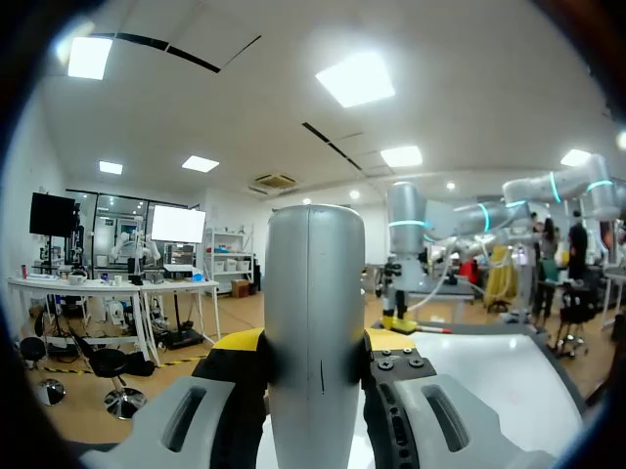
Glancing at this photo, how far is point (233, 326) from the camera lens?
2.50m

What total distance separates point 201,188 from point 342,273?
17.230 feet

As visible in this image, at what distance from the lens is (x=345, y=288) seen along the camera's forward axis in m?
0.08

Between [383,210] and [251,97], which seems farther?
[383,210]

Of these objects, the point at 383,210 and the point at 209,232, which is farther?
the point at 383,210

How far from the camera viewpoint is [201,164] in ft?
10.25

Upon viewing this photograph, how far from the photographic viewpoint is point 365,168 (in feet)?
11.92

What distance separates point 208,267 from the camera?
421.3 centimetres

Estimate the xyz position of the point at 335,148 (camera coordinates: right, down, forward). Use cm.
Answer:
(25.8, -143.8, 292.6)

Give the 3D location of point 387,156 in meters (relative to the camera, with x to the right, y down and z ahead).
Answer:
(1.145, -1.403, 3.065)

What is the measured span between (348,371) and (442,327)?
78.0 centimetres

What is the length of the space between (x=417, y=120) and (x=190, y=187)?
4820 mm

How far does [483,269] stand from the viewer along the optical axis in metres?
3.09

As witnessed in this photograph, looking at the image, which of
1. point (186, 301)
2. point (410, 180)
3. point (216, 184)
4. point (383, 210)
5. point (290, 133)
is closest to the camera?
point (290, 133)

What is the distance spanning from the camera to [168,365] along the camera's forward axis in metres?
1.23

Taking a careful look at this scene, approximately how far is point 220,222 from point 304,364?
5.05m

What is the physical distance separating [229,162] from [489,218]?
146.28 inches

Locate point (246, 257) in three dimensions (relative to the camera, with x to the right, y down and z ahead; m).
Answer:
(-1.758, 0.381, 4.915)

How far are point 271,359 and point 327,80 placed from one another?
6.642 ft

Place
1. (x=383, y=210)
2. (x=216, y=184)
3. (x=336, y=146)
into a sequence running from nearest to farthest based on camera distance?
(x=336, y=146), (x=216, y=184), (x=383, y=210)

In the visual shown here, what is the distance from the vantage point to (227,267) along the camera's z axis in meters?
4.44

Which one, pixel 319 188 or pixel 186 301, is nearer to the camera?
pixel 186 301

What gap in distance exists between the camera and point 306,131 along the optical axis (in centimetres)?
249.0
